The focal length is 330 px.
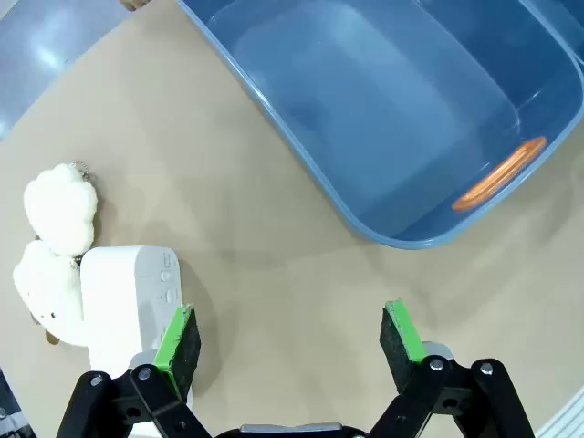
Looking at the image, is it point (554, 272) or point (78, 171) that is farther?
point (78, 171)

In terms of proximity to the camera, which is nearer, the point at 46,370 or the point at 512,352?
the point at 512,352

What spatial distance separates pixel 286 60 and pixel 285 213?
5.12 inches

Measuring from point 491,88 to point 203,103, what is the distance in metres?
0.255

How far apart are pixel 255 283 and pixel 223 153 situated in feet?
0.349

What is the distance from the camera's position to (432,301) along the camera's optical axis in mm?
231

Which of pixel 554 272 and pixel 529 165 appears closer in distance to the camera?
pixel 529 165

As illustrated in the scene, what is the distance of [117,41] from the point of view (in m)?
0.290

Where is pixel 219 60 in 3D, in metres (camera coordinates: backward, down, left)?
(-0.272, -0.149, 0.066)

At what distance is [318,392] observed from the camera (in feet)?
0.760

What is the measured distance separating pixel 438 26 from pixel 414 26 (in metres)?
0.024

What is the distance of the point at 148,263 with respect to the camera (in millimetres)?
201

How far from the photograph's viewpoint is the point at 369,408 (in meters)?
0.226

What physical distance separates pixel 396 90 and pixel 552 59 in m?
0.132

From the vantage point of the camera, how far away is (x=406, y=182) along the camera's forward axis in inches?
9.20

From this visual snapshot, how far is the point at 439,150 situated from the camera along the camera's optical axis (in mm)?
235

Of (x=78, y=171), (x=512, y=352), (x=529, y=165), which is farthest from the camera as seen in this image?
(x=78, y=171)

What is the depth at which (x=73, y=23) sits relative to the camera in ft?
4.558

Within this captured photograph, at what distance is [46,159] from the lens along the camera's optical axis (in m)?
0.285

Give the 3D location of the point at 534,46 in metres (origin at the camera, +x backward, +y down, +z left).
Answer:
(-0.169, -0.130, -0.178)

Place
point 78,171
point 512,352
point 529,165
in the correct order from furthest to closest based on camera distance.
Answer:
point 78,171 > point 512,352 > point 529,165

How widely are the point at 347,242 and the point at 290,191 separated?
0.058m

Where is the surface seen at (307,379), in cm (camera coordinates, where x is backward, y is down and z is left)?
(-23.4, 11.8, -1.2)
